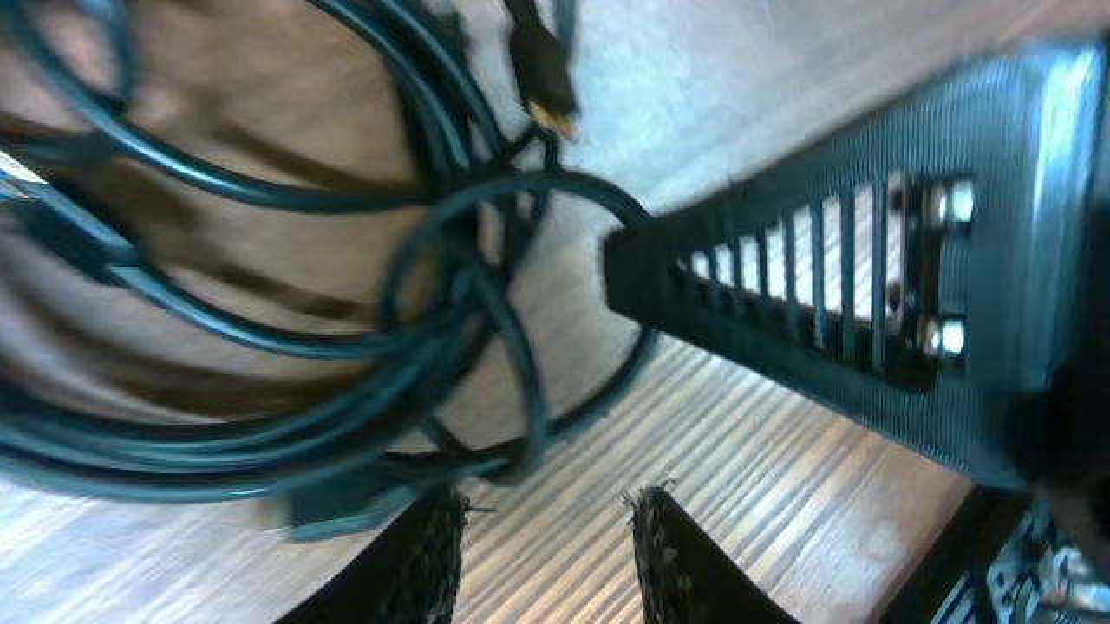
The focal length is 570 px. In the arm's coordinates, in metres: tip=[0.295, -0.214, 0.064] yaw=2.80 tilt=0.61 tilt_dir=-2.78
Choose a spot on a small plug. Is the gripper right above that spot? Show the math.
Small plug: at (538, 52)
Going straight down, the gripper lands at: (430, 411)
Gap right in the image ≈ 0.029 m
Gap up in the image ≈ 0.101 m
Image right, in the arm's axes = (cos(yaw), sin(yaw)) = (cos(2.80), sin(2.80)) = (-0.942, 0.335)
Image up, in the arm's axes = (-sin(yaw), cos(yaw)) = (-0.335, -0.942)
Move = gap right × image right + gap up × image up = 0.029 × (-0.942, 0.335) + 0.101 × (-0.335, -0.942) = (-0.061, -0.085) m
Target = tip + move = (0.295, -0.214) + (-0.061, -0.085) = (0.234, -0.299) m
Distance to move = √((-0.061)² + (-0.085)²) = 0.105 m
Lined up (within 0.02 m)? 0.105 ≥ 0.02, so no
